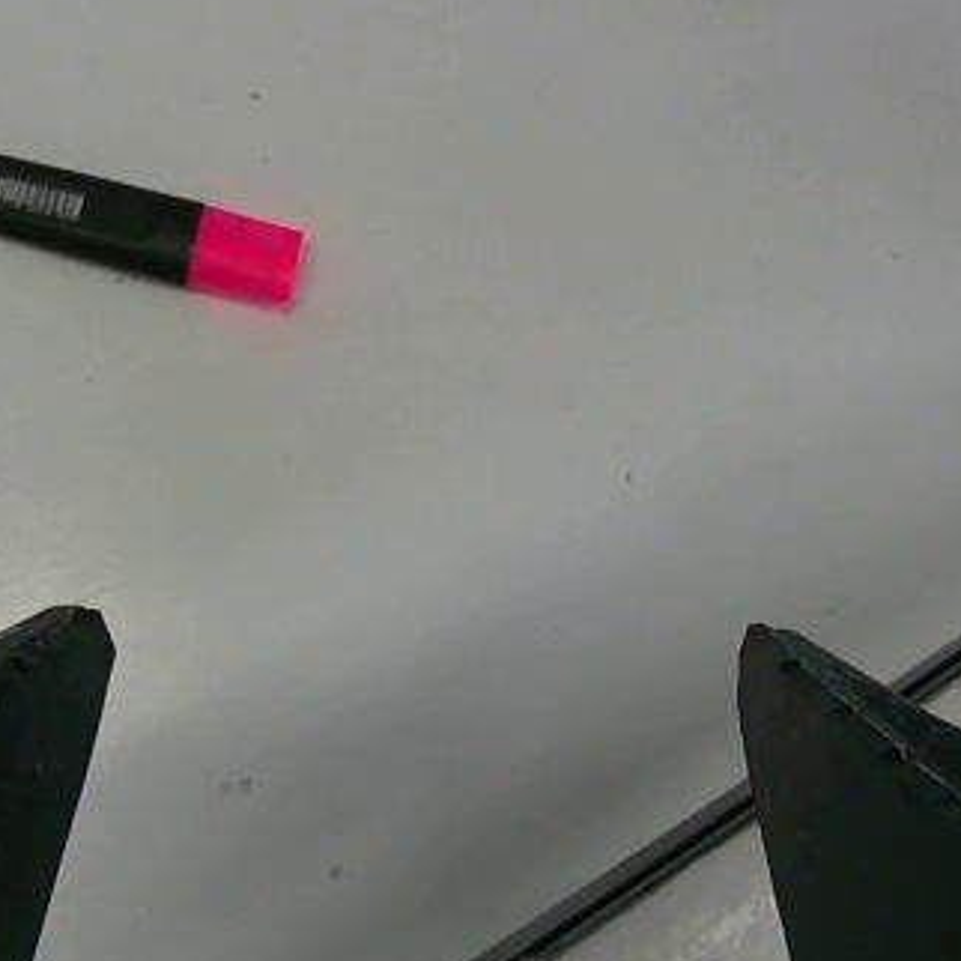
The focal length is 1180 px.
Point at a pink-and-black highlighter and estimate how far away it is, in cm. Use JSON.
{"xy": [153, 234], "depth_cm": 35.5}
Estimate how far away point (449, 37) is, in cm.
41.0
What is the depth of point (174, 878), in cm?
34.3
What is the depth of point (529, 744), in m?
0.379
